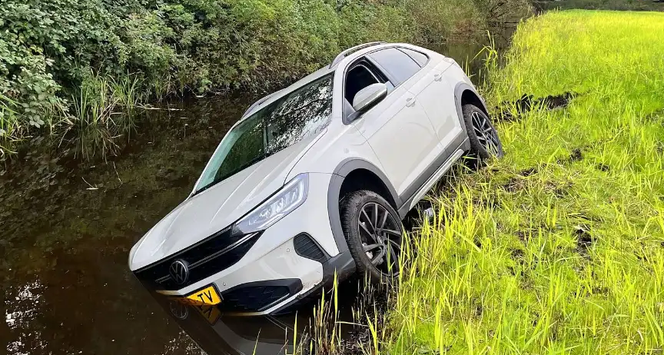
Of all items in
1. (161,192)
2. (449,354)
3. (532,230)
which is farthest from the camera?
(161,192)

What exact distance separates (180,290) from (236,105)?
24.7 ft

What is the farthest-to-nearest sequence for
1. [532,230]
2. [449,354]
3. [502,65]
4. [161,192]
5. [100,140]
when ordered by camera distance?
[502,65]
[100,140]
[161,192]
[532,230]
[449,354]

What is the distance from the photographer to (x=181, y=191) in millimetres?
5620

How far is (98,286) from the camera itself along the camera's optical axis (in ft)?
12.4

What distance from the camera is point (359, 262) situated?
309 cm

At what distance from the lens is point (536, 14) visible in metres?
32.4

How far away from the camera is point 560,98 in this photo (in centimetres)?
770

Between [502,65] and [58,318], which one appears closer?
[58,318]

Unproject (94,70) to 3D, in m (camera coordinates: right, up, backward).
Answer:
(-4.34, 1.96, -9.17)

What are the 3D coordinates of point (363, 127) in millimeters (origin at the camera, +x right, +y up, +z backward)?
(228, 359, -3695)

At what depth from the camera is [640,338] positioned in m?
2.44

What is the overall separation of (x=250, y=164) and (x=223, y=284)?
1007 mm

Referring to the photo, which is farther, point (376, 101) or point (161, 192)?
point (161, 192)

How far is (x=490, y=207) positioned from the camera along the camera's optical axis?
166 inches

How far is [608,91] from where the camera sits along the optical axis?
7.00 meters

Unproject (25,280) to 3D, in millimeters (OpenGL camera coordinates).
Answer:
(-2336, -780, -3887)

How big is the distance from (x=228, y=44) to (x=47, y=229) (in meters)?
7.30

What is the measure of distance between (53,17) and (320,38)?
6702mm

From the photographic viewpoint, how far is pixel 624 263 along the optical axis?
3053 millimetres

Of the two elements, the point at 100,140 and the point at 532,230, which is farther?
the point at 100,140

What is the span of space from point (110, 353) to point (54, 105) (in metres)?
6.40

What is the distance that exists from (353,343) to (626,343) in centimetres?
136
